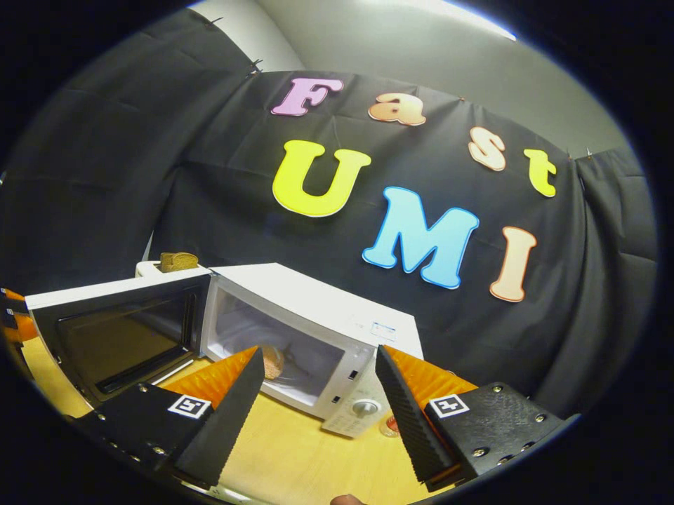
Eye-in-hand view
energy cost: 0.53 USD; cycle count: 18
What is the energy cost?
0.53 USD
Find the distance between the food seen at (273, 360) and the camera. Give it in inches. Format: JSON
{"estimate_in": 15.8}
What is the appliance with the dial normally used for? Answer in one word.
Heating
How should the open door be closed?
Make sure nothing is in the way, then push it gently until it latches.
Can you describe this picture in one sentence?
Two black and orange gripper fingers reach toward an open white microwave on a light wooden table, with colourful letters spelling "Fast UMI" on a black curtain behind.
